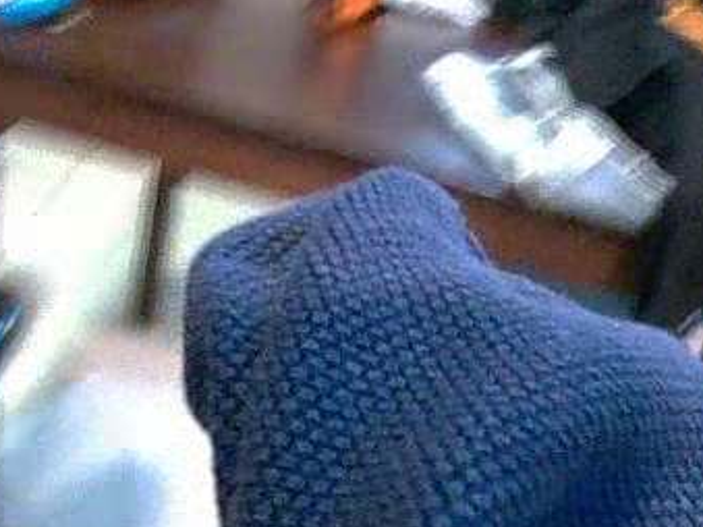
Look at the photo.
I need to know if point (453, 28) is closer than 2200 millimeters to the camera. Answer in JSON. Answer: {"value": true}
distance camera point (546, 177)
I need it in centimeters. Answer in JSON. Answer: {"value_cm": 65.1}
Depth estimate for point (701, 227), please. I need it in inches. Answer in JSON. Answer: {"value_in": 23.6}
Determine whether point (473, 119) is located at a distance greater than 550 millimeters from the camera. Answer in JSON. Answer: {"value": true}
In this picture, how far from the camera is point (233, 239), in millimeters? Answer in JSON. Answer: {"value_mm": 89}
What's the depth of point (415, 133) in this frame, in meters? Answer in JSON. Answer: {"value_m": 0.687}
